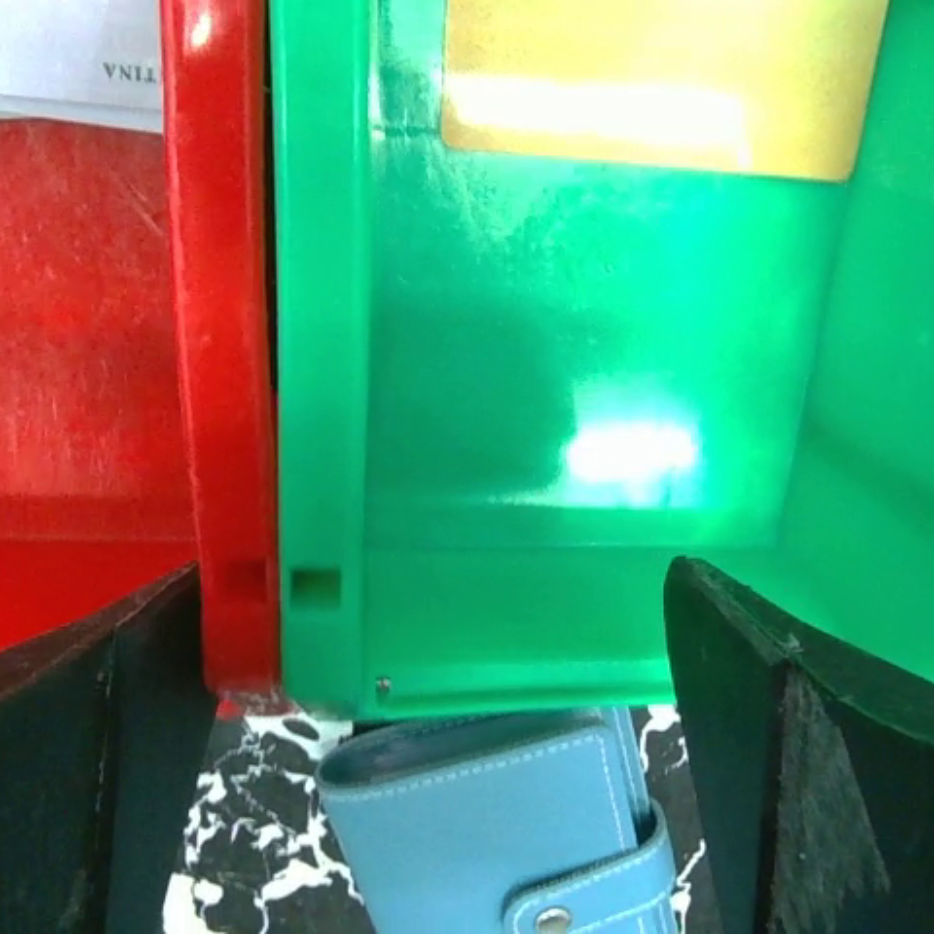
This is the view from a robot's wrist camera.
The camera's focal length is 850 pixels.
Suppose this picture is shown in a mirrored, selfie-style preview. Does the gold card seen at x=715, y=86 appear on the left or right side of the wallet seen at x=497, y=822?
left

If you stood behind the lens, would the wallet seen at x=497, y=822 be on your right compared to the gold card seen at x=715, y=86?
no

